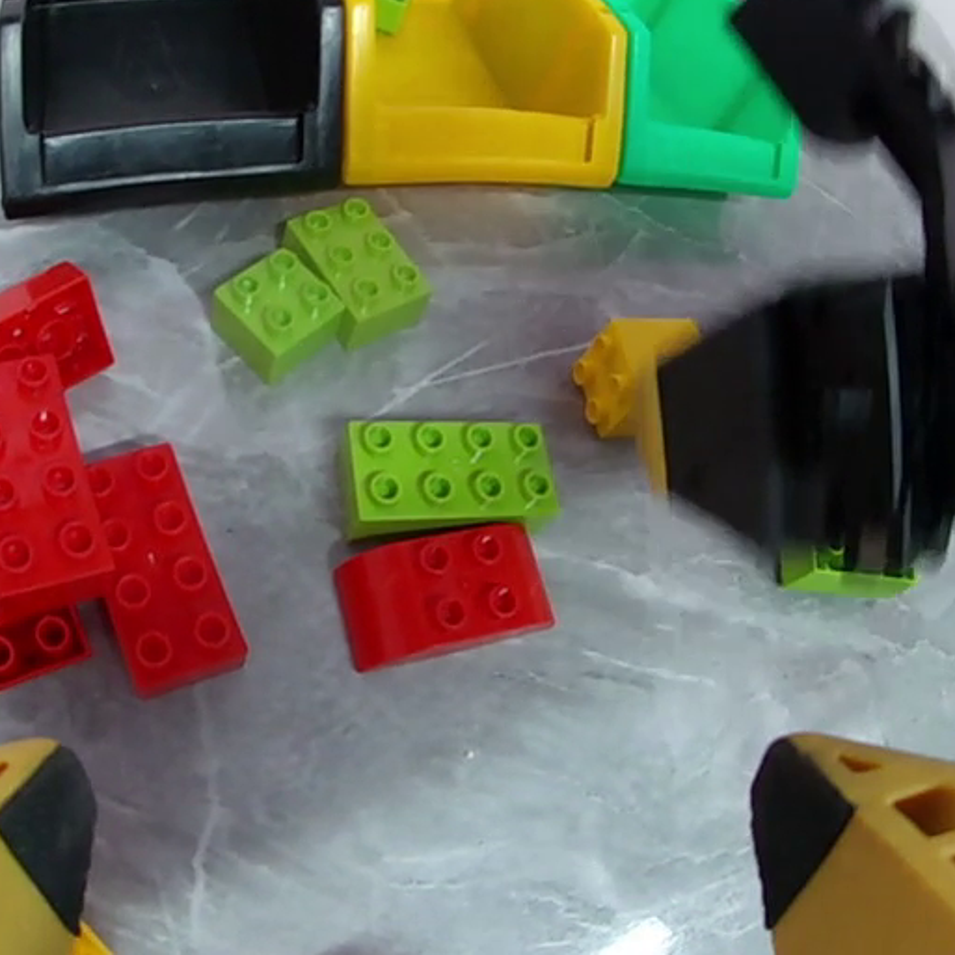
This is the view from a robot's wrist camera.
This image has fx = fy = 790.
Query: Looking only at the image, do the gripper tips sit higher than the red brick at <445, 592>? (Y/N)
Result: N
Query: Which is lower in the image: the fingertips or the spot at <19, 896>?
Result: The spot at <19, 896>
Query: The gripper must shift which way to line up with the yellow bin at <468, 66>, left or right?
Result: Right
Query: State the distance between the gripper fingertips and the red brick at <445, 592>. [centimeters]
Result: 12.4 centimeters
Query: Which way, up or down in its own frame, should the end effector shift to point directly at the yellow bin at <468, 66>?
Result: Up
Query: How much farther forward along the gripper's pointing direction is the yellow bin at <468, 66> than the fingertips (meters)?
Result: 0.350 meters
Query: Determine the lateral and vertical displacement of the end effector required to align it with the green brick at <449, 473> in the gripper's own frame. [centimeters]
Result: Right by 0.5 centimeters, then down by 4.1 centimeters
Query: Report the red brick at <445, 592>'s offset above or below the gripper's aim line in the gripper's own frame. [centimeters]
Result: Down by 6.0 centimeters
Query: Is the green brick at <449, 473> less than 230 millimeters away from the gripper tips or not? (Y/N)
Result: Y
